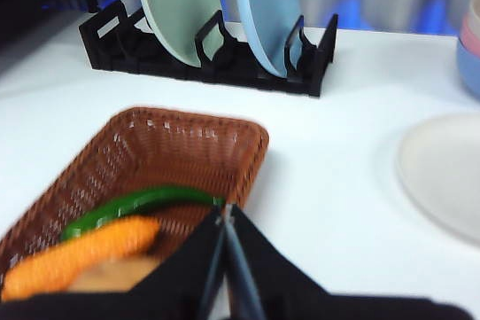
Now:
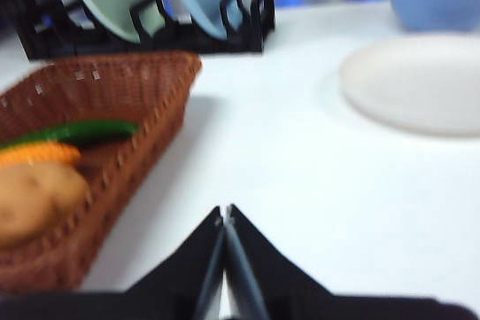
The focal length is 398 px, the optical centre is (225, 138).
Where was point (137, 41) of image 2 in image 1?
[198, 66]
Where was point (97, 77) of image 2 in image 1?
[168, 126]
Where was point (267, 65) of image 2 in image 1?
[324, 111]
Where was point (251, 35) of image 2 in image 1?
[311, 77]
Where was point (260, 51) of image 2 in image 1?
[318, 94]
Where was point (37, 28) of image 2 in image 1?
[100, 32]
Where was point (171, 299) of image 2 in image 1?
on the gripper
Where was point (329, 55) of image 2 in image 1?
[387, 109]
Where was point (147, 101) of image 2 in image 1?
[212, 156]
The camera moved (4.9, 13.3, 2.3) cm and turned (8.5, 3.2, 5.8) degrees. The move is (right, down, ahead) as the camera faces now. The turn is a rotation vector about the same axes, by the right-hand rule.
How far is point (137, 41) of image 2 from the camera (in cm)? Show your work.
Same point in image 1: (198, 66)
Lens distortion: small
Without the rotation = (198, 66) rotated by (-8.5, -3.2, -5.8) degrees = (172, 130)
Shift in y = 130 - 41 = 89 px
Pixels from centre = 130 - 138 = -8 px
Depth = (focal length * move down - pixels from centre * move ahead) / shift = (398 * 13.3 - (-8) * 2.3) / 89 = (5293.4 - (-18.4)) / 89 = 5311.8 / 89 = 59.7 cm
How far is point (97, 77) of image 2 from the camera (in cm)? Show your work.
Same point in image 1: (168, 126)
Lens distortion: small
Without the rotation = (168, 126) rotated by (-8.5, -3.2, -5.8) degrees = (147, 192)
Shift in y = 192 - 77 = 115 px
Pixels from centre = 192 - 138 = 54 px
Depth = (focal length * move down - pixels from centre * move ahead) / shift = (398 * 13.3 - 54 * 2.3) / 115 = (5293.4 - 124.2) / 115 = 5169.2 / 115 = 44.9 cm
